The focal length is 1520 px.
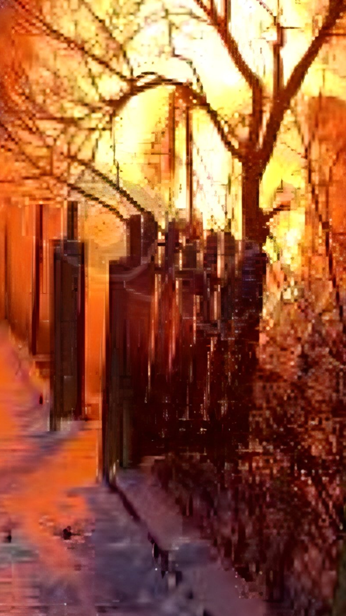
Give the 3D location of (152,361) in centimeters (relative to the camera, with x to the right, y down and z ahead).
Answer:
(-12, 29, 838)

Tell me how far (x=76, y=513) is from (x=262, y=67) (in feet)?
20.6

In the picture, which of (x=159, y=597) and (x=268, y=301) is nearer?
(x=159, y=597)

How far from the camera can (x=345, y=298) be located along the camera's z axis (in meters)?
5.47

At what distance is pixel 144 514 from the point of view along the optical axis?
7283mm

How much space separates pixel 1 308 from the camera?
18.0m

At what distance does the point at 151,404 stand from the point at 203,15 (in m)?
5.46

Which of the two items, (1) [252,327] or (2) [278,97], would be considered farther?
(2) [278,97]

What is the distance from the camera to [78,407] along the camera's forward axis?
10.3 metres

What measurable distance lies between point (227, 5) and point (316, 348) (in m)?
7.26

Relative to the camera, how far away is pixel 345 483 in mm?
5367

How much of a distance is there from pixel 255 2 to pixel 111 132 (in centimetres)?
165

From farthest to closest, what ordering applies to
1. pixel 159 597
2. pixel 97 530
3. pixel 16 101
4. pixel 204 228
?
pixel 16 101 → pixel 204 228 → pixel 97 530 → pixel 159 597

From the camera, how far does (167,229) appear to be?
872 centimetres

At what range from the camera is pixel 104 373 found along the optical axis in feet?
28.7

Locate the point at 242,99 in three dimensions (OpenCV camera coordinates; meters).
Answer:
(0.62, -1.86, 13.56)

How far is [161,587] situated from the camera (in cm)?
631

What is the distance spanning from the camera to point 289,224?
13.2 metres

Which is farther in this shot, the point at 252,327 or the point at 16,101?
the point at 16,101

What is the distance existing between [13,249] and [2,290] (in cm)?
80

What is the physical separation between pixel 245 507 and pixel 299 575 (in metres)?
0.74

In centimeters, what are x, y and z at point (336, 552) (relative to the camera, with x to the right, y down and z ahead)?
(58, 87, 546)

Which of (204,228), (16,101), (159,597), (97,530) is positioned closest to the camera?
(159,597)
